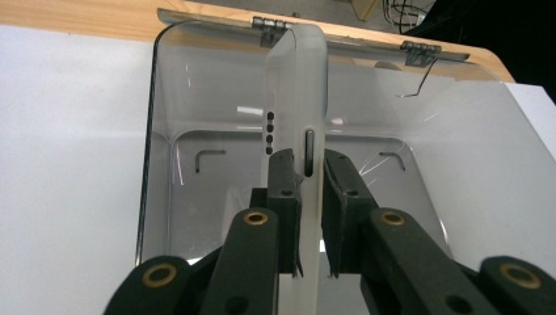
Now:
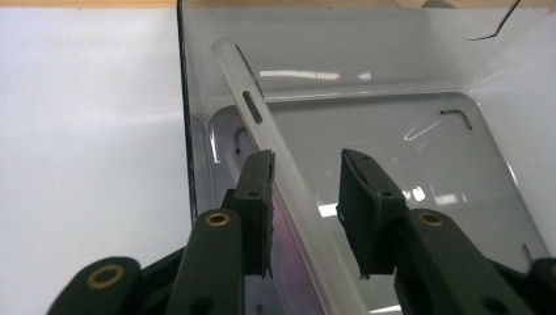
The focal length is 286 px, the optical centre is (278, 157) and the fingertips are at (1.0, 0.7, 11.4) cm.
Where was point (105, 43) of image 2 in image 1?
[88, 65]
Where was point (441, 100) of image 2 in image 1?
[382, 143]
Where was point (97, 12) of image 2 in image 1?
[86, 38]
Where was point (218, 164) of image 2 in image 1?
[177, 181]
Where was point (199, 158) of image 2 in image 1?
[161, 173]
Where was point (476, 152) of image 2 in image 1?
[408, 190]
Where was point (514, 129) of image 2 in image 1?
[439, 173]
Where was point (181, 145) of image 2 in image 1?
[141, 159]
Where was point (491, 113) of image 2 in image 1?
[421, 158]
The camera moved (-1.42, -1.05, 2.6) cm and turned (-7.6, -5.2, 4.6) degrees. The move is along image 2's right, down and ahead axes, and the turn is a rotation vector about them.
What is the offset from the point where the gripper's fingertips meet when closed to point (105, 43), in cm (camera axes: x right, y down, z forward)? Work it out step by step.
Match in image 1: (88, 65)
Lens distortion: small
Corrected for the turn = (88, 65) rotated by (7.6, 5.2, -4.6) degrees = (107, 42)
Disparity in x = 107 - 105 = 2 px, too small to triangulate
Depth ≈ 20.3 cm
Right of the camera ≈ -12.4 cm
Down from the camera ≈ -8.2 cm
Offset = (right, down, depth) - fingertips = (-12.4, -8.2, 20.3) - (1.0, 0.7, 11.4) = (-13.4, -8.9, 8.9) cm
Is that point where the fingertips would close? no
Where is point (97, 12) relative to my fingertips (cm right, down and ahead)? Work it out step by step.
Match in image 1: (86, 38)
Lens distortion: small
Corrected for the turn = (86, 38) rotated by (7.6, 5.2, -4.6) degrees = (101, 15)
Disparity in x = 101 - 97 = 4 px, too small to triangulate
Depth ≈ 21.2 cm
Right of the camera ≈ -13.6 cm
Down from the camera ≈ -10.9 cm
Offset = (right, down, depth) - fingertips = (-13.6, -10.9, 21.2) - (1.0, 0.7, 11.4) = (-14.6, -11.6, 9.8) cm
Is that point where the fingertips would close? no
